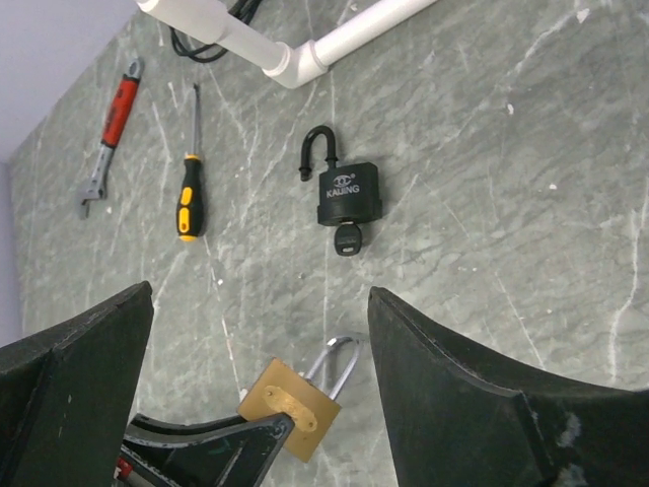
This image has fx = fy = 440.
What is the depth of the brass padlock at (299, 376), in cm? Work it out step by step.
True span: about 5.5 cm
Endpoints: (273, 360), (334, 398)
Span in the image = sqrt((334 - 273)^2 + (398 - 360)^2) = 72 px
Depth = focal length * true span / span in the image = 440 * 5.5 / 72 = 33.6 cm
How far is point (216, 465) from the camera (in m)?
0.309
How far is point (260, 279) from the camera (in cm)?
46.7
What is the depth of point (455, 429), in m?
0.076
